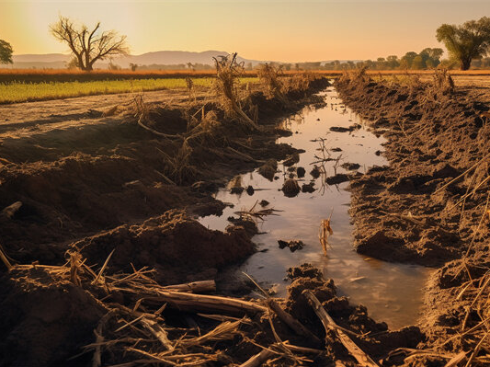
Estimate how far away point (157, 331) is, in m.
3.035
